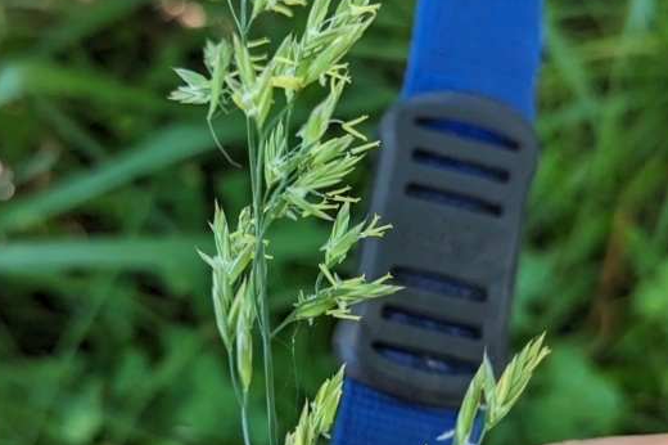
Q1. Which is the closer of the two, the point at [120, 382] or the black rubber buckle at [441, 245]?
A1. the black rubber buckle at [441, 245]

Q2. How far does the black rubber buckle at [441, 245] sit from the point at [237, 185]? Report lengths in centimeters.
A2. Straight line: 8.3 cm.

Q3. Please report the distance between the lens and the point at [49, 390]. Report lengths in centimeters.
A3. 33.2 cm or so.

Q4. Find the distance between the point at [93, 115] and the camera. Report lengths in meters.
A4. Its depth is about 0.353 m.

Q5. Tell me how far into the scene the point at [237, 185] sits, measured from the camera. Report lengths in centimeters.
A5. I'd say 33.6 cm.

